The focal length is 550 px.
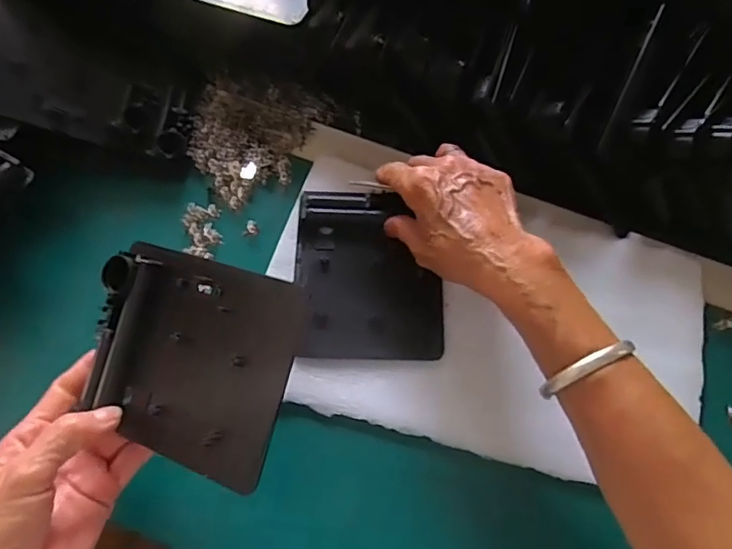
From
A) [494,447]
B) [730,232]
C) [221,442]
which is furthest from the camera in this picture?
[730,232]

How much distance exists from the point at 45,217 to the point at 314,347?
0.227 meters

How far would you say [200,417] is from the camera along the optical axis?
0.981 feet

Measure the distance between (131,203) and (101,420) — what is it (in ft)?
0.639

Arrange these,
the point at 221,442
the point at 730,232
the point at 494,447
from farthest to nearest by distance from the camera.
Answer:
the point at 730,232
the point at 494,447
the point at 221,442

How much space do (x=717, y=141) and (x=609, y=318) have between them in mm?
146

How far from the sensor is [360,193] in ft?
1.421

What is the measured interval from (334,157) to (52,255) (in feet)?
0.763

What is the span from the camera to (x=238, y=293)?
30.3cm

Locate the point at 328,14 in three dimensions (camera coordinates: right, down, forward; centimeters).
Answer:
(-2.9, -20.4, 43.0)

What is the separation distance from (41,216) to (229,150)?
0.151 m

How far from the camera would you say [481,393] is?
0.390 meters

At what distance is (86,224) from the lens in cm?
42.7

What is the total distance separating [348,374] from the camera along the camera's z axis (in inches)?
15.42

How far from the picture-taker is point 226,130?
46.6 centimetres

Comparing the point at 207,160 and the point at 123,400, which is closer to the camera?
the point at 123,400

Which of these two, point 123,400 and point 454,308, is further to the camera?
point 454,308

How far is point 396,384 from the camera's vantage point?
390 millimetres

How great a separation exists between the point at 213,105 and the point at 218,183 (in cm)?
7.9

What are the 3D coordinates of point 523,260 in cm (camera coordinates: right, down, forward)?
(9.2, -0.8, 32.1)

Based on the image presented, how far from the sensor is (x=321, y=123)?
0.482m

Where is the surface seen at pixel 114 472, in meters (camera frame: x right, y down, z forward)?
(-0.149, 0.118, 0.326)
